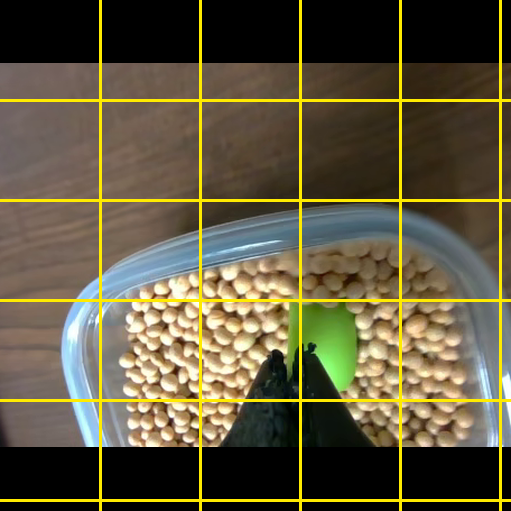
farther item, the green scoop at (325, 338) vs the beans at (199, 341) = beans
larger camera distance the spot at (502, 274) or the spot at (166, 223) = spot at (166, 223)
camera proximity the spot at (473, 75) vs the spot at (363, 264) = spot at (363, 264)
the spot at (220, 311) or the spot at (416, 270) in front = spot at (416, 270)
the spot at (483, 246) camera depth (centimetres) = 16.0
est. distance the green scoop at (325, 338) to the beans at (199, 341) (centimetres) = 5.3
